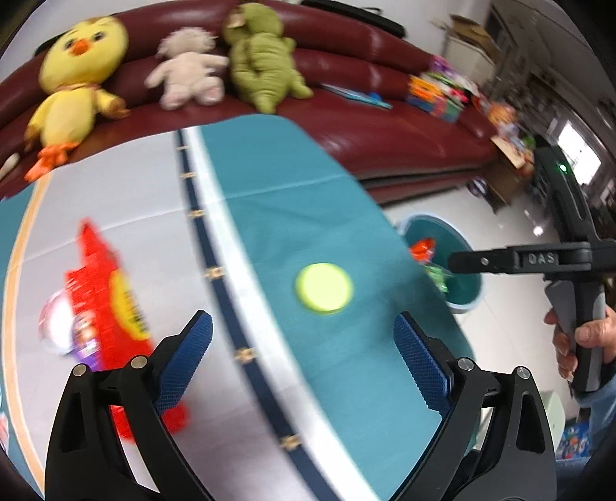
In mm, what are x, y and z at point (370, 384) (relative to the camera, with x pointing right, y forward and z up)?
(66, 190, -126)

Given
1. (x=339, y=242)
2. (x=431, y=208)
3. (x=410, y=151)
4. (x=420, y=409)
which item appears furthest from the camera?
(x=431, y=208)

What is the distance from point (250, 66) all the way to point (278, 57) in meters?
0.106

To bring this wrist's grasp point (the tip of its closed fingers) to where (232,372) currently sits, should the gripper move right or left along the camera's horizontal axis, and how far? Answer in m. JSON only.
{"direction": "left", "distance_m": 0.059}

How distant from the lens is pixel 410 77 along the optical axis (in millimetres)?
1085

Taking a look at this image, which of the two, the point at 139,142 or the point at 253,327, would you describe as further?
the point at 139,142

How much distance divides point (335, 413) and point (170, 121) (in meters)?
0.696

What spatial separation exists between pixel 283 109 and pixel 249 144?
392 millimetres

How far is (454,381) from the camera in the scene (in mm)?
61

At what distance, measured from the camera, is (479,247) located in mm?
1127

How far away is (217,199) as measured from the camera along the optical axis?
0.292 meters

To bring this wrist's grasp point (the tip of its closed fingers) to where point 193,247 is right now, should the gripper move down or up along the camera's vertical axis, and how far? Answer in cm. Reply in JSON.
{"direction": "up", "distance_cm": 3.9}

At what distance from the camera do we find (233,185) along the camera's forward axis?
1.026 feet

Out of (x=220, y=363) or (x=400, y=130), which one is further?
(x=400, y=130)

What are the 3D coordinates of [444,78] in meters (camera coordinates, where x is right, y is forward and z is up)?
(0.895, 0.976, 1.081)

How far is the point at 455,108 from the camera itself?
1088mm

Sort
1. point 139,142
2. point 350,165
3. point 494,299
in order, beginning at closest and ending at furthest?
1. point 139,142
2. point 350,165
3. point 494,299

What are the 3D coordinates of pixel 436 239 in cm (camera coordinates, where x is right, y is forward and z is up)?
(31.8, 49.1, 2.6)

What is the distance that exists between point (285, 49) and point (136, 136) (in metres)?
0.601

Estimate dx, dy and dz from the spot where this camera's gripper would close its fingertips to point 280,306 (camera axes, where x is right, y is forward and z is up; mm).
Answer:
(-20, 94, -20)

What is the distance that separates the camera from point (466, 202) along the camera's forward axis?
4.609 feet

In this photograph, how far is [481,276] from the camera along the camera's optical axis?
1.288ft

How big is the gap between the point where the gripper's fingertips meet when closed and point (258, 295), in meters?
0.105

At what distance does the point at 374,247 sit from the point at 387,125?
694mm

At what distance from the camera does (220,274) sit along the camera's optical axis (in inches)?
9.10

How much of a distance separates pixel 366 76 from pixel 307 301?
4.328ft

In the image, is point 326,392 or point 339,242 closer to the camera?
point 326,392
